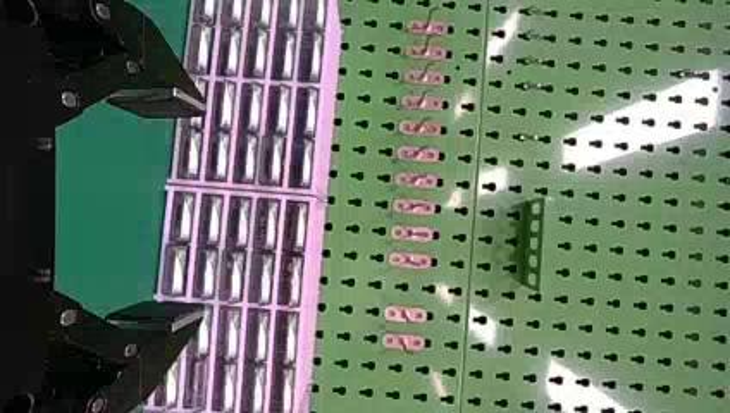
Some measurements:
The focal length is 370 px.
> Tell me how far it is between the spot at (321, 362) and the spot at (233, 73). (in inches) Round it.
20 inches.
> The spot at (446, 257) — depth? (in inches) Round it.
27 inches.
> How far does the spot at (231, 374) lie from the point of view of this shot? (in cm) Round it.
52 centimeters.
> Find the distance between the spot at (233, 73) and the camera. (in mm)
553 millimeters.
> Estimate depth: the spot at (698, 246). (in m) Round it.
0.69 meters.
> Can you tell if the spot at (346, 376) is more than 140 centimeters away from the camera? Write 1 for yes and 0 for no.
0
